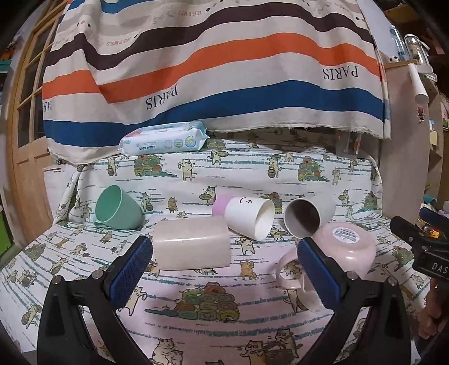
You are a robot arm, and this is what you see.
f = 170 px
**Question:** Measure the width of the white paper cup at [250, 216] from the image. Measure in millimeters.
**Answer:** 68 millimeters

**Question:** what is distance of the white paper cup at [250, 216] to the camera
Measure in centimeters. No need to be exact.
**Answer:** 28 centimeters

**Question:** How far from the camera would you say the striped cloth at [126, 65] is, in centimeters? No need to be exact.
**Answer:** 31 centimeters

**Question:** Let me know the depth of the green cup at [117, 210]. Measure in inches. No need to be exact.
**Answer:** 12 inches

